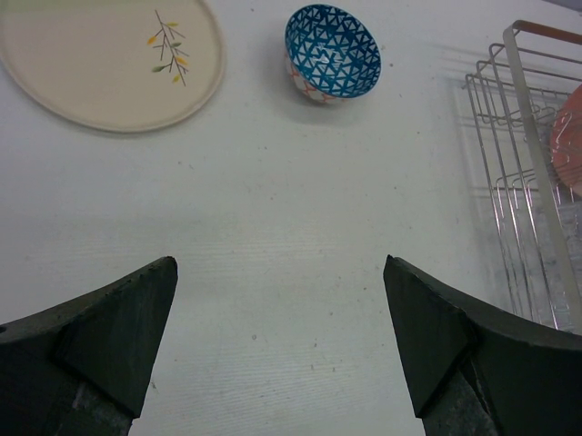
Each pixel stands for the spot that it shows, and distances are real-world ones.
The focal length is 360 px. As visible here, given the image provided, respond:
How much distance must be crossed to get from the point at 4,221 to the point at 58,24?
204 mm

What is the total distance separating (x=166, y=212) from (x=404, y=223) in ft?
0.908

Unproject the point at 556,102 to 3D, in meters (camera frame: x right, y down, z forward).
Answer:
(0.446, -0.204, 0.601)

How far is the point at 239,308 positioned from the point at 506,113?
1.640ft

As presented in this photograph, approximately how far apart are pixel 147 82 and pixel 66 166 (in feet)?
0.385

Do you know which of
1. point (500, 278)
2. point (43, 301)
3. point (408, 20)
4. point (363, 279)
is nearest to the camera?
point (43, 301)

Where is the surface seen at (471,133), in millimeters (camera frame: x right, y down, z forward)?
(256, -128, 516)

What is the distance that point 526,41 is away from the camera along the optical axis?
24.23 inches

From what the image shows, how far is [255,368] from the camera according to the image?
341 millimetres

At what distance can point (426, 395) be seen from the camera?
0.338ft

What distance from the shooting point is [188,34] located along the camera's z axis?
391 millimetres

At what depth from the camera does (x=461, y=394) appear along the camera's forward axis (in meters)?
0.086

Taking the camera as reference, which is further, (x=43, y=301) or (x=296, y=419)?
(x=296, y=419)

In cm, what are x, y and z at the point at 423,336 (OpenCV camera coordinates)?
(3.8, 3.5, 10.6)

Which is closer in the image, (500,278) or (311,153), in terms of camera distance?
(311,153)

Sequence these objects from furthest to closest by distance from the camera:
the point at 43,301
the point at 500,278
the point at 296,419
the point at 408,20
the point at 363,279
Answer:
the point at 408,20 > the point at 500,278 > the point at 363,279 > the point at 296,419 > the point at 43,301

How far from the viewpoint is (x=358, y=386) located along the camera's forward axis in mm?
373

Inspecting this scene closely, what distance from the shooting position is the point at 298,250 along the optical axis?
384mm

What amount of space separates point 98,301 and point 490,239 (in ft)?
1.652

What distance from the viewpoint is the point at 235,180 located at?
1.236ft

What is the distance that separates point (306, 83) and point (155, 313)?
1.018 feet

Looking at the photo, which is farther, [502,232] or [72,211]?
[502,232]

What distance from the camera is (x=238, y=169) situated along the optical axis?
1.250 feet
